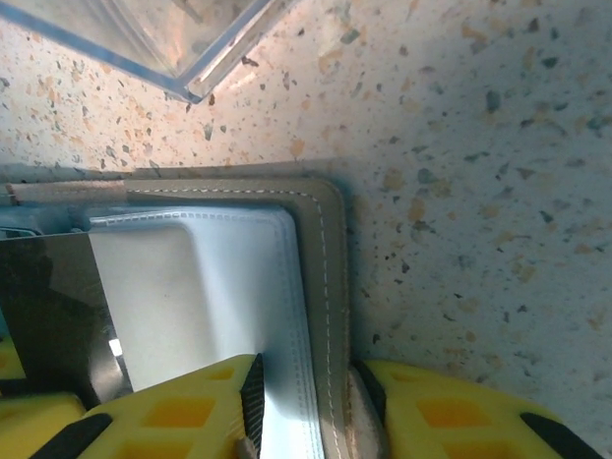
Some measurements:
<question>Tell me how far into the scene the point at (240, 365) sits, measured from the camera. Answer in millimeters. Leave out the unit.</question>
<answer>83</answer>
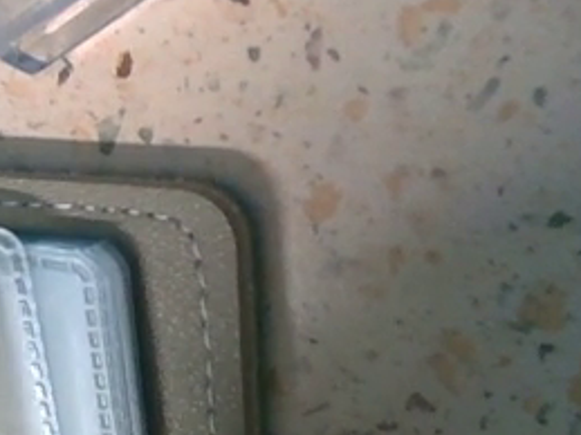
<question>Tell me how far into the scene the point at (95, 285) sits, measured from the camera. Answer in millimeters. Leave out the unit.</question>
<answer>80</answer>
